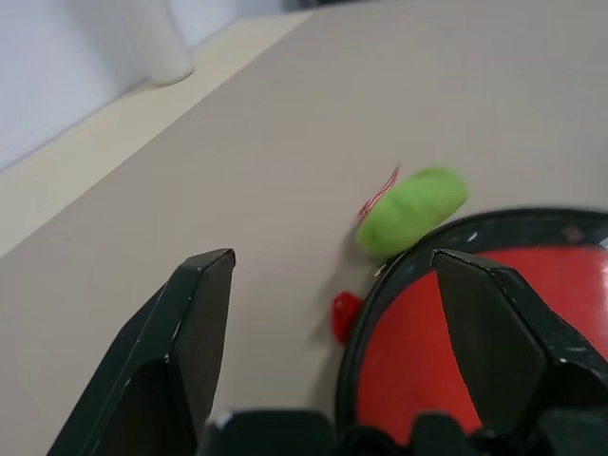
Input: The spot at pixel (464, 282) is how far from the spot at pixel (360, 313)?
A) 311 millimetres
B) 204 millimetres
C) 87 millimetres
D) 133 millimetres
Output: C
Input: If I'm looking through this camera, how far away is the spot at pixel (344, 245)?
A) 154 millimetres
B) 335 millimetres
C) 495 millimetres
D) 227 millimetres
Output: D
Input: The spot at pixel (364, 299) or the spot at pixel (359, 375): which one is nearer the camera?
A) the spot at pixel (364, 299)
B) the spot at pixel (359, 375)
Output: B
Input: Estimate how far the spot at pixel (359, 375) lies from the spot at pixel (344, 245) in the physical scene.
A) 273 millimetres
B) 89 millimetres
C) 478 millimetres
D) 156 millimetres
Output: B
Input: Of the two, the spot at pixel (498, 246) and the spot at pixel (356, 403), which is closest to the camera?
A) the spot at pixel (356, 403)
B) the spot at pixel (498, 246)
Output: A
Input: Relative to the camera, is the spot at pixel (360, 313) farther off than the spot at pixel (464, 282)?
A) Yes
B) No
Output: A
